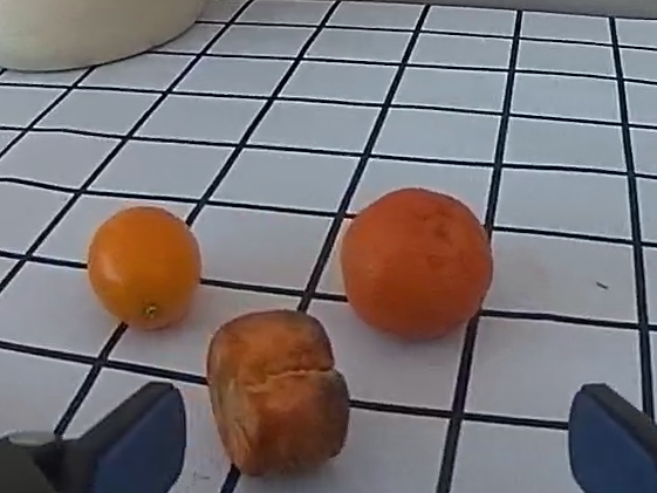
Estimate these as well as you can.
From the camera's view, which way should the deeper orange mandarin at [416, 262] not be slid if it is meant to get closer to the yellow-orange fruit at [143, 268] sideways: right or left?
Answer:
right
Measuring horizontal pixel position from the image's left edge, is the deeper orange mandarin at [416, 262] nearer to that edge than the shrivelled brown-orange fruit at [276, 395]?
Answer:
no
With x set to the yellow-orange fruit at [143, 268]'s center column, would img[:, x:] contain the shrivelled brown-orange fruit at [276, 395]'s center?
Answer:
yes
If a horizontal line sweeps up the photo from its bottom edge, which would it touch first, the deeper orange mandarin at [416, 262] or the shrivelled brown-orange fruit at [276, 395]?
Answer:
the shrivelled brown-orange fruit
